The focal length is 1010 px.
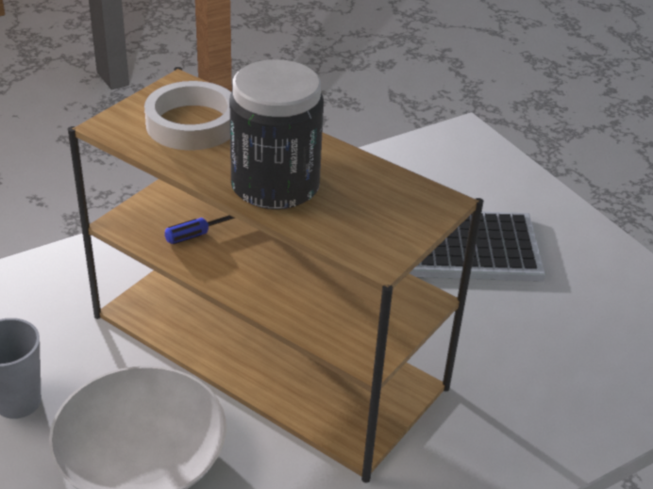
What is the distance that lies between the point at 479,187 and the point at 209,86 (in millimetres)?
523

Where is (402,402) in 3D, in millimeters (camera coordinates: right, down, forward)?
(85, 177, 1129)

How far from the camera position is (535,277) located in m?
1.305

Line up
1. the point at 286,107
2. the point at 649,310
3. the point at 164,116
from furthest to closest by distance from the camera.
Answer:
the point at 649,310 > the point at 164,116 > the point at 286,107

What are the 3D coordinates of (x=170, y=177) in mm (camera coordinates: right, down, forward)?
(-153, -66, 994)

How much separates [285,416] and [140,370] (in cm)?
16.6

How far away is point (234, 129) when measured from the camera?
0.923m

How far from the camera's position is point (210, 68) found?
102.88 inches

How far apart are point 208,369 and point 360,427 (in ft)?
0.621

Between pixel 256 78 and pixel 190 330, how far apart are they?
1.290ft

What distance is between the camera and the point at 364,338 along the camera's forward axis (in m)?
1.019

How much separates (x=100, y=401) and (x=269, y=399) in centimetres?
18.4

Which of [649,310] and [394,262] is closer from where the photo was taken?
[394,262]

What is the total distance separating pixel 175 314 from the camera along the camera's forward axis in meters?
1.221

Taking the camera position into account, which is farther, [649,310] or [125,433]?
[649,310]

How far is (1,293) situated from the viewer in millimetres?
1248

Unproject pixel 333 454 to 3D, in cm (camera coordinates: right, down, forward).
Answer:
(0.7, 22.2, 106.8)

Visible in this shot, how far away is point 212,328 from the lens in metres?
1.206

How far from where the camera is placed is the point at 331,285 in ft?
3.536

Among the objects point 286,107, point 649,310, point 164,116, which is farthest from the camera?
point 649,310

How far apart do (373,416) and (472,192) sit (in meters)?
0.553

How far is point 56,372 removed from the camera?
45.31 inches

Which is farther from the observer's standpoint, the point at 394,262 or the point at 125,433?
the point at 125,433
